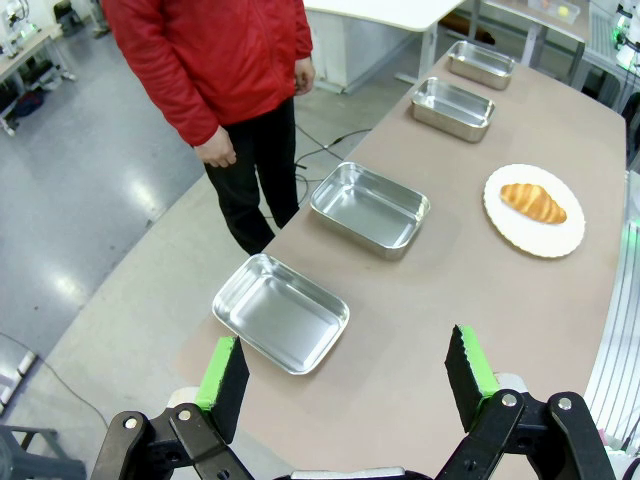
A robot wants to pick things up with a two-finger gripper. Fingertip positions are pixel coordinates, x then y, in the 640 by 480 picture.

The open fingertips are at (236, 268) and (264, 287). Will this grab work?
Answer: Yes

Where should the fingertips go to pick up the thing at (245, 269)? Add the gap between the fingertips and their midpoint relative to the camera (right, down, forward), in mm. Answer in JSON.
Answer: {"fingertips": [[269, 316], [306, 274]], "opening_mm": 89, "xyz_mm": [-49, 76, 552]}

